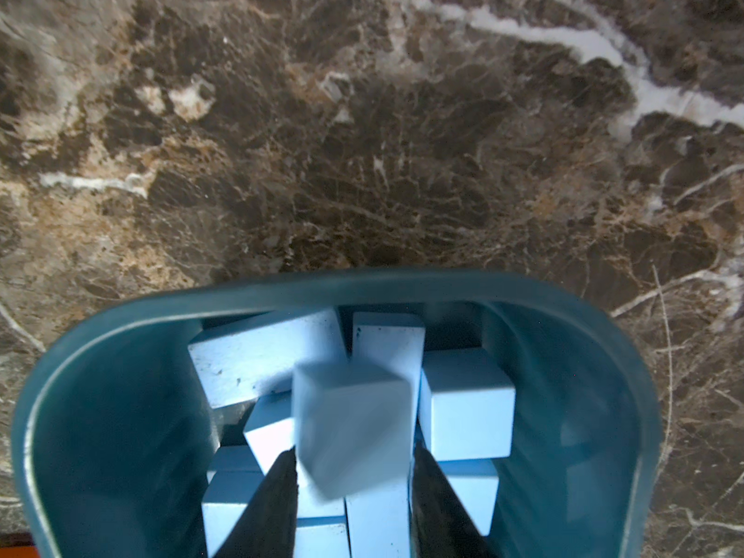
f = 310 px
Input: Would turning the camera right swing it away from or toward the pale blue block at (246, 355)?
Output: away from
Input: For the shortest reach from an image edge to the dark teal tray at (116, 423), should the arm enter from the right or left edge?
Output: left
